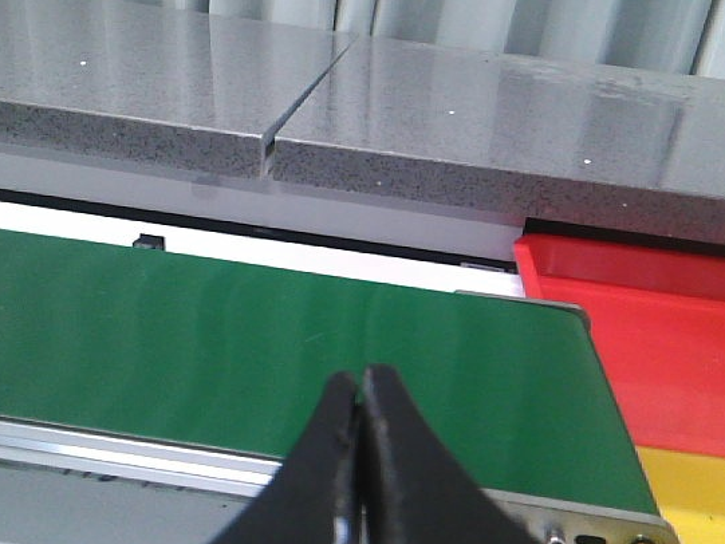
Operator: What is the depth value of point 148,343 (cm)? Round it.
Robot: I'd say 32 cm.
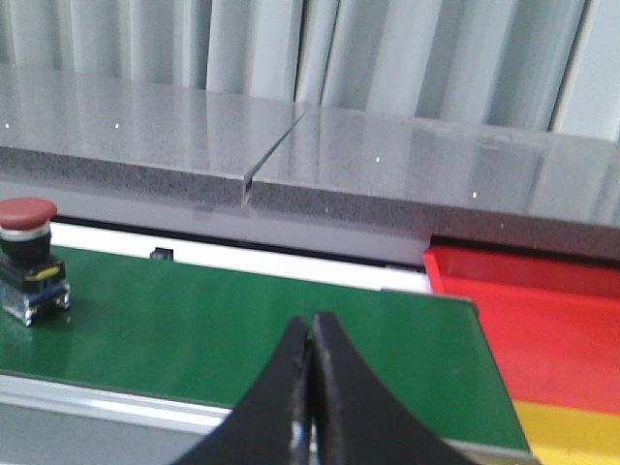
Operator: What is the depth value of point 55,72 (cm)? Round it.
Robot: I'd say 117 cm.
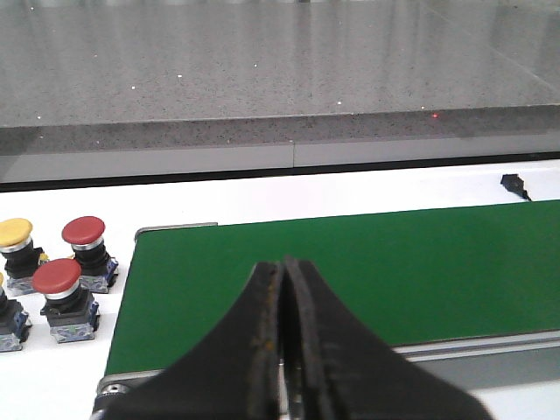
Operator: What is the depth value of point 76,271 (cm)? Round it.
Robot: I'd say 37 cm.
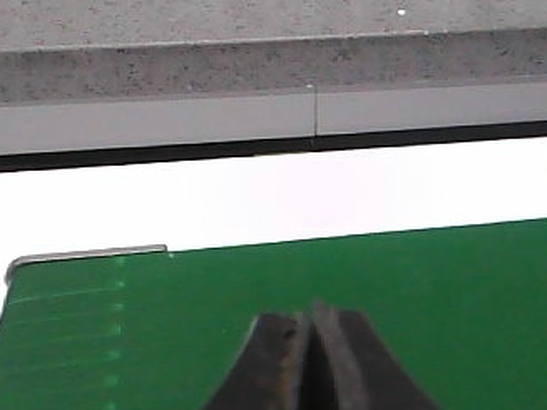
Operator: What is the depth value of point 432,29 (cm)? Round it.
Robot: I'd say 56 cm.
